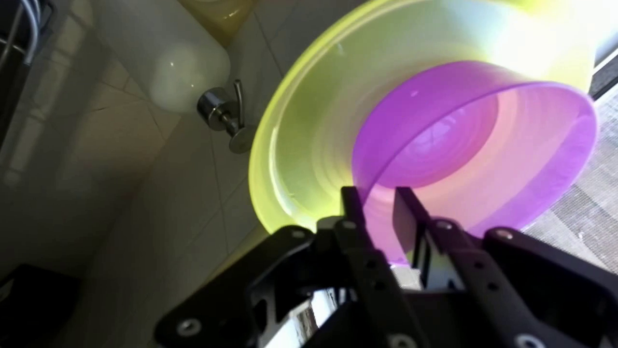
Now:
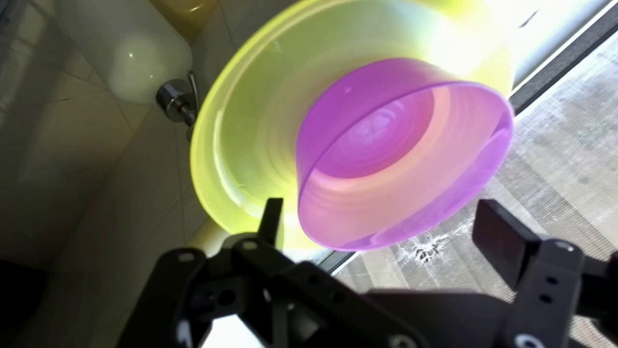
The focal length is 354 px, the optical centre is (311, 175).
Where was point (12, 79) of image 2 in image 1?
[51, 90]
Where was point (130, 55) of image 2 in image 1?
[171, 64]
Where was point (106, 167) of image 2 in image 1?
[138, 175]
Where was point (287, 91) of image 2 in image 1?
[346, 96]
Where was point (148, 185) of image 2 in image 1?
[183, 194]
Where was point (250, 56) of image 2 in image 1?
[315, 61]
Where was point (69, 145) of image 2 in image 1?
[103, 154]
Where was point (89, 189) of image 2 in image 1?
[121, 197]
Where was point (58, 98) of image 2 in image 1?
[94, 108]
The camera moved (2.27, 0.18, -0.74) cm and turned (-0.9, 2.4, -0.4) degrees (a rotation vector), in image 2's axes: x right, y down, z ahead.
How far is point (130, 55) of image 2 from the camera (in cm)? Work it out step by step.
Match in image 1: (171, 64)
Lens distortion: small
Corrected for the turn = (171, 64) rotated by (0.9, -2.4, 0.4) degrees = (154, 55)
Shift in x = 154 - 130 = 24 px
Pixels from centre = 154 - 311 = -157 px
Depth = (focal length × move right - pixels from centre × move ahead) / shift = (354 × 2.27 - (-157) × (-0.74)) / 24 = (803.58 - 116.18) / 24 = 687.4 / 24 = 28.6 cm
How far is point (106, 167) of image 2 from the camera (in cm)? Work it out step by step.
Match in image 1: (138, 175)
Lens distortion: small
Corrected for the turn = (138, 175) rotated by (0.9, -2.4, 0.4) degrees = (119, 168)
Shift in x = 119 - 106 = 13 px
Pixels from centre = 119 - 311 = -192 px
Depth = (focal length × move right - pixels from centre × move ahead) / shift = (354 × 2.27 - (-192) × (-0.74)) / 13 = (803.58 - 142.08) / 13 = 661.5 / 13 = 50.9 cm
